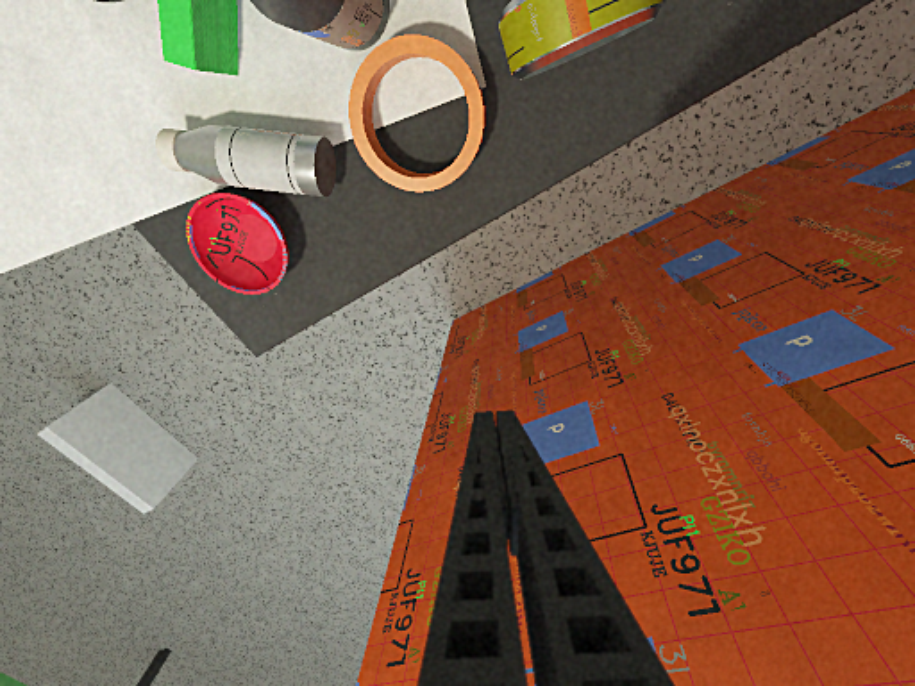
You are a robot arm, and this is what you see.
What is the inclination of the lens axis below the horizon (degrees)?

59

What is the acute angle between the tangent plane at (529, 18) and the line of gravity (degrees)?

49

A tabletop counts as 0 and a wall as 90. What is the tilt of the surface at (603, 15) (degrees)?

7

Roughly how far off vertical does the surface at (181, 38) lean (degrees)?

90

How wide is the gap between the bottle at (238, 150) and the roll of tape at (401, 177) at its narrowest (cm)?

2.3

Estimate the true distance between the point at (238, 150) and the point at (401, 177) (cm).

11.6

